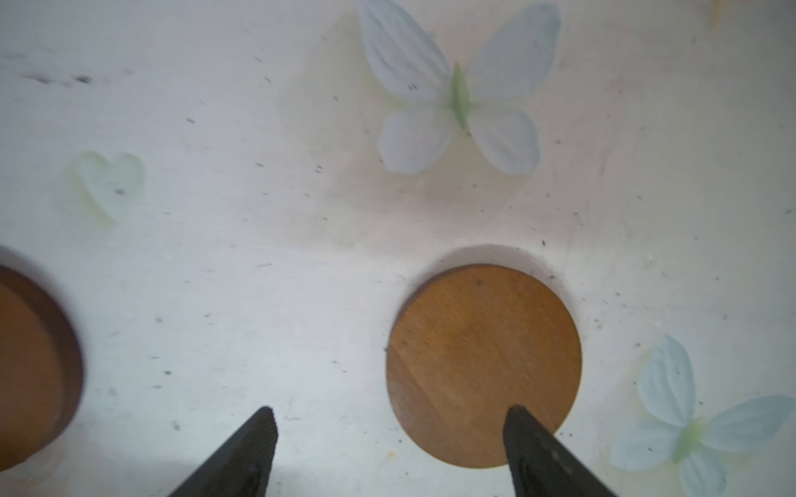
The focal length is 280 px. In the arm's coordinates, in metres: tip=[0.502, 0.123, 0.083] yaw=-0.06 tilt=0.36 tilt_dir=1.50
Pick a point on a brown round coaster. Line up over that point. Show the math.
Brown round coaster: pixel (481, 353)
Where the gripper would land: (386, 352)
Offset right in the picture ≈ 0.051 m
Offset up in the picture ≈ -0.002 m
Picture right, in the arm's axes = (cos(yaw), sin(yaw)) = (cos(-0.06), sin(-0.06)) = (0.998, -0.060)
Picture up, in the arm's axes = (-sin(yaw), cos(yaw)) = (0.060, 0.998)
Move = offset right * picture right + offset up * picture up = 0.051 * (0.998, -0.060) + (-0.002) * (0.060, 0.998) = (0.051, -0.005) m
New position = tip + move = (0.502, 0.123) + (0.051, -0.005) = (0.553, 0.118) m
Length of the move = sqrt(0.051^2 + (-0.005)^2) = 0.051 m
Already lined up (within 0.02 m)? 0.051 >= 0.02, so no
